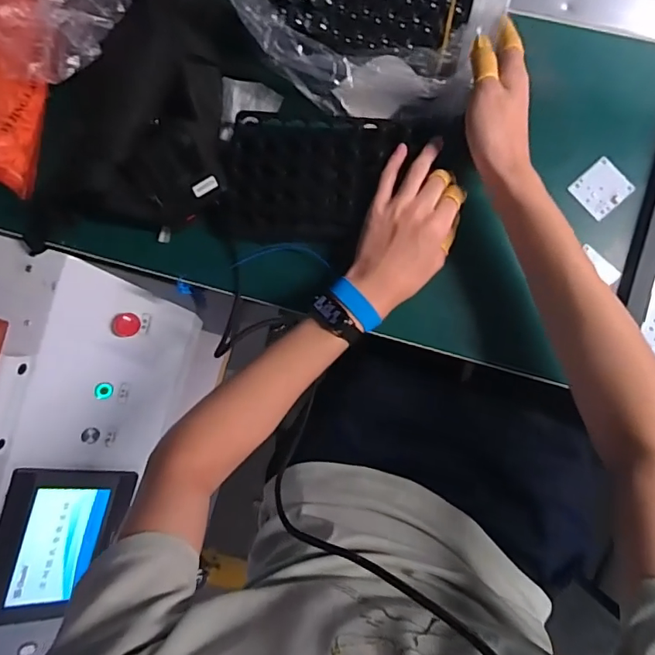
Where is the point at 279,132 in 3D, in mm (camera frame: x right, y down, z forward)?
(-46, -189, 482)

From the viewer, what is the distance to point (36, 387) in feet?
1.87

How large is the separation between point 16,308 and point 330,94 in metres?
0.42

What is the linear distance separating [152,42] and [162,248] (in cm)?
19.4

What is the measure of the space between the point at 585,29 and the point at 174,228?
18.08 inches

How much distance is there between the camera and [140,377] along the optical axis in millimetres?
638

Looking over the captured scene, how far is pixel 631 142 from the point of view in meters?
0.49

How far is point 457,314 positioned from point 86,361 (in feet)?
1.43

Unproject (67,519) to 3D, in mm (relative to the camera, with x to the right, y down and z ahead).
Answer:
(-319, 236, 612)

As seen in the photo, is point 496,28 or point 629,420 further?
point 496,28

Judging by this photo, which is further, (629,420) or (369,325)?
(369,325)

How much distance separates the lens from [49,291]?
1.853ft

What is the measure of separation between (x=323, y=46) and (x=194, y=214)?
0.20 metres

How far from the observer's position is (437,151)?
1.509 ft

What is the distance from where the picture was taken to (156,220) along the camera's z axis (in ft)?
1.71

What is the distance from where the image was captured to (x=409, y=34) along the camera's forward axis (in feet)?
1.51

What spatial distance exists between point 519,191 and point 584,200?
0.13 m

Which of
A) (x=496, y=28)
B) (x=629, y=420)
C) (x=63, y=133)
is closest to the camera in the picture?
(x=629, y=420)

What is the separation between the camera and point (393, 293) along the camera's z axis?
466 mm

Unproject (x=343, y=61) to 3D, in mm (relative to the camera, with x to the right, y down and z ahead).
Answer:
(14, -236, 441)

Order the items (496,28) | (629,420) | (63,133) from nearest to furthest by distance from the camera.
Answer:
(629,420)
(496,28)
(63,133)

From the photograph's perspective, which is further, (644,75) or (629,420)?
(644,75)

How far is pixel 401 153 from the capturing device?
0.47 meters
